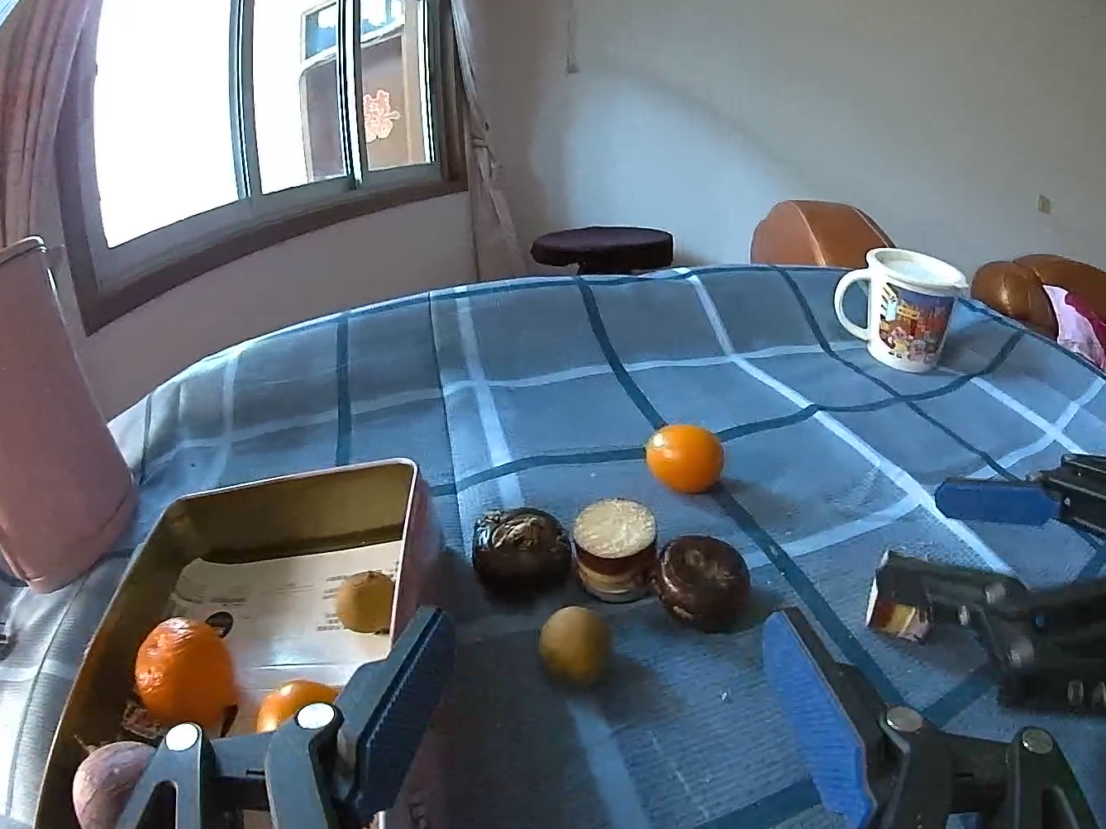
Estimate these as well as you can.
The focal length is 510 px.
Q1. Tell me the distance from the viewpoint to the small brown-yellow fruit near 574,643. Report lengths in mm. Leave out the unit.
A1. 165

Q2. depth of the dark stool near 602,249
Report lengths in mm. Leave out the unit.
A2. 1917

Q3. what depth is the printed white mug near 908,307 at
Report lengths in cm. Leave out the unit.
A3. 36

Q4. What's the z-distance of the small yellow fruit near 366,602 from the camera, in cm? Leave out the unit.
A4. 18

